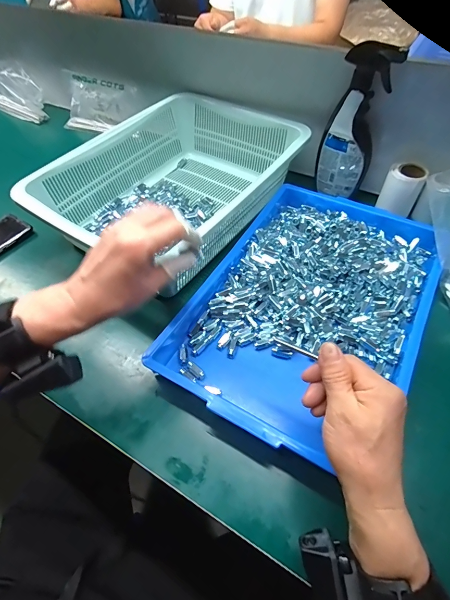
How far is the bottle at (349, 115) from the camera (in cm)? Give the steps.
Edges: (380, 42), (328, 195)
Actual span ≈ 27.1 cm
Apparent span = √((380 - 328)² + (195 - 42)²) = 162 px
Focal length ≈ 330 px
Depth = focal length · actual span / apparent span = 330 · 27.1 / 162 = 55.2 cm
